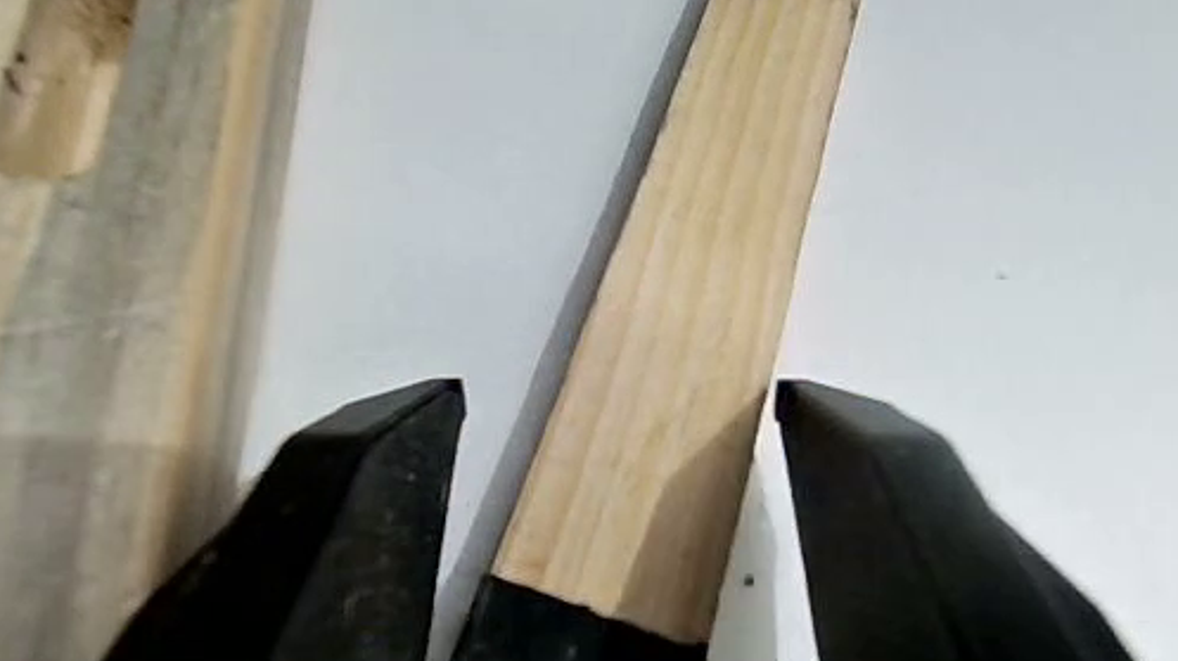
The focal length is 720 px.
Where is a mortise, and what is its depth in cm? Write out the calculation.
Location: (46, 129)
Edge pixels: (12, 56), (114, 87)
Apparent span = sqrt((114 - 12)**2 + (87 - 56)**2) = 107 px
True span ~ 1.6 cm
Distance = focal length * true span / apparent span = 720 * 1.6 / 107 = 10.8 cm
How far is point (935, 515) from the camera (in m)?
0.066
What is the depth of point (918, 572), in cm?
6.3
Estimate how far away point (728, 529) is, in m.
0.100
